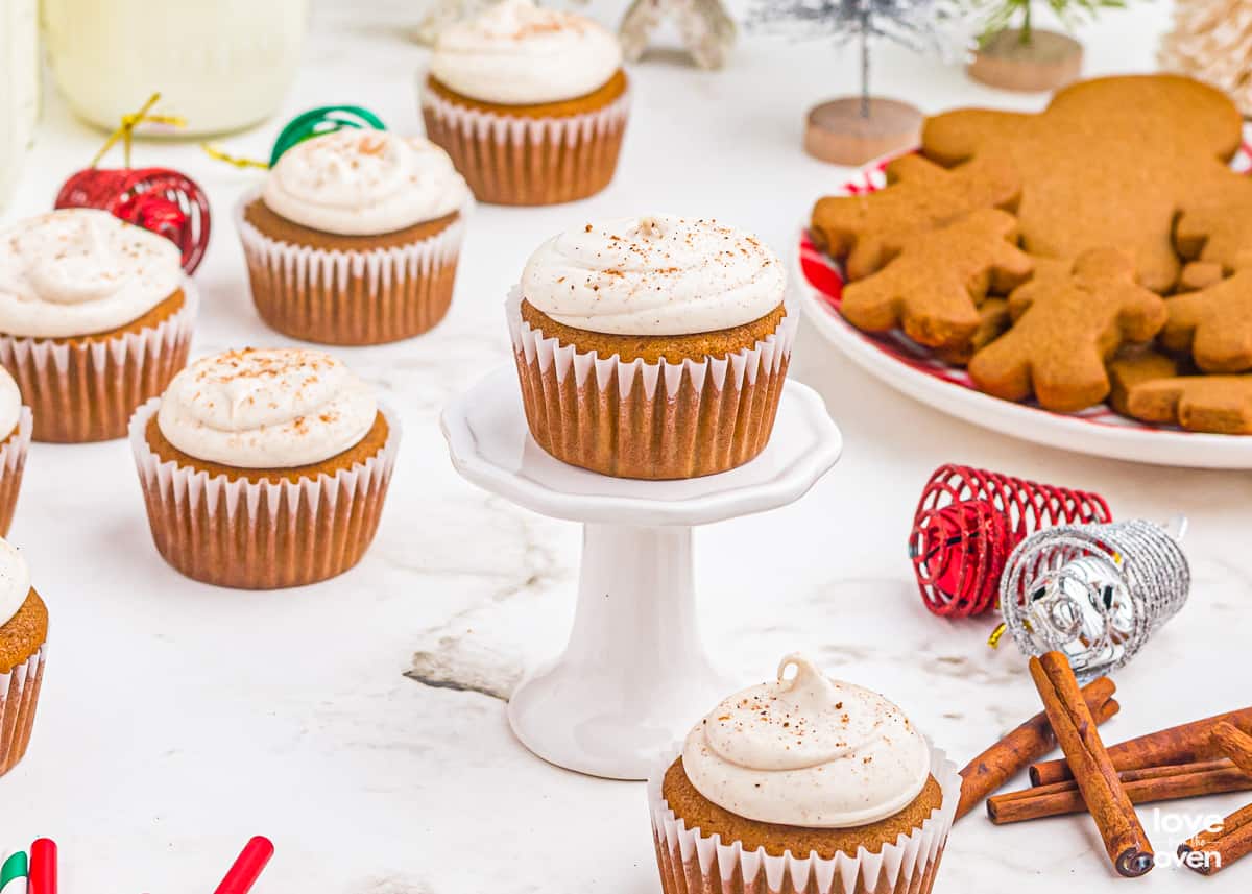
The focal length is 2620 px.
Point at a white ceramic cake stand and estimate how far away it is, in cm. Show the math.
Location: (626, 576)
Opposite edges: (600, 775), (641, 482)
Apparent size = sqrt((641 - 600)**2 + (775 - 482)**2) = 296 px
True size ~ 7.5 cm
Depth = focal length * true size / apparent size = 2620 * 7.5 / 296 = 66.4 cm
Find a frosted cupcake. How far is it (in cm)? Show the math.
Location: (652, 347)
Opposite edges: (514, 344), (790, 347)
Apparent size = sqrt((790 - 514)**2 + (347 - 344)**2) = 276 px
True size ~ 6.6 cm
Depth = focal length * true size / apparent size = 2620 * 6.6 / 276 = 62.7 cm
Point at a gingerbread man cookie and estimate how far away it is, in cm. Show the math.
Location: (1104, 163)
Opposite edges: (924, 153), (1237, 175)
Apparent size = sqrt((1237 - 924)**2 + (175 - 153)**2) = 314 px
True size ~ 11.1 cm
Depth = focal length * true size / apparent size = 2620 * 11.1 / 314 = 92.6 cm
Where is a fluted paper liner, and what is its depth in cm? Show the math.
Location: (650, 404)
Opposite edges: (522, 399), (775, 411)
Apparent size = sqrt((775 - 522)**2 + (411 - 399)**2) = 253 px
True size ~ 6.1 cm
Depth = focal length * true size / apparent size = 2620 * 6.1 / 253 = 63.2 cm
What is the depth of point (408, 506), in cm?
79.3
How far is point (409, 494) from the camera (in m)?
0.800
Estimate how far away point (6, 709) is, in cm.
64.4
